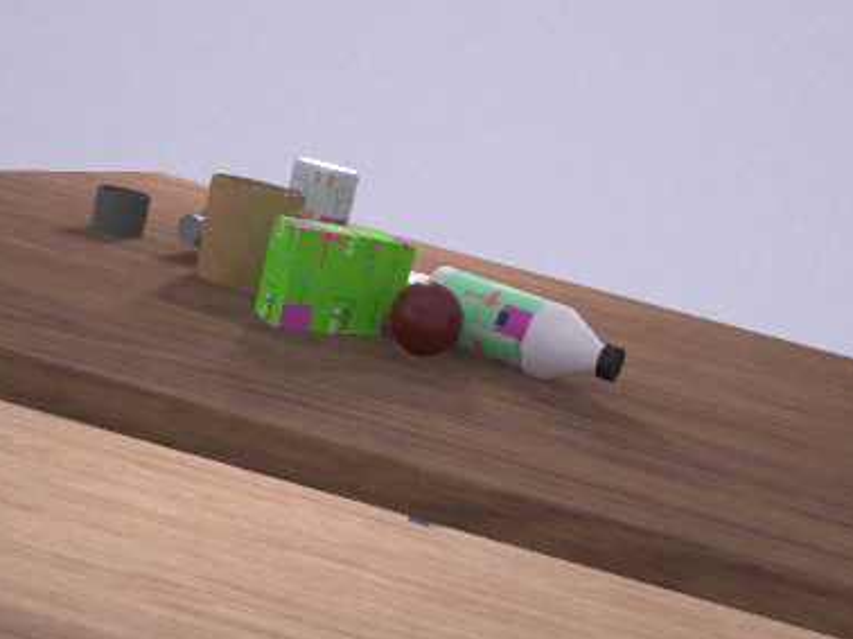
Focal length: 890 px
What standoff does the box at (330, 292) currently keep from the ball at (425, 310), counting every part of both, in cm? 1.2
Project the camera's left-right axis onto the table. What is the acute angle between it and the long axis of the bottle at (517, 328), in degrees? 32
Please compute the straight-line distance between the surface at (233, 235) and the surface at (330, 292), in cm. 13.6
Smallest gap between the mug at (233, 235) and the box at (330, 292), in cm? 4.4
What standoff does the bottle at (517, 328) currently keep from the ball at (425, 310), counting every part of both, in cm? 1.2
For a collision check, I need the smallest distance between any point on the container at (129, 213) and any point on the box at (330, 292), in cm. 25.5
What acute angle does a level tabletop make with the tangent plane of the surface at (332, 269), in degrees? 90
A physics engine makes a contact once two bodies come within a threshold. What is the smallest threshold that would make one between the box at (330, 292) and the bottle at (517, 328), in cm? 2.1
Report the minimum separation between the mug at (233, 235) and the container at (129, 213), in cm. 10.6
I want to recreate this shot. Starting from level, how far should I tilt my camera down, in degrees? 11
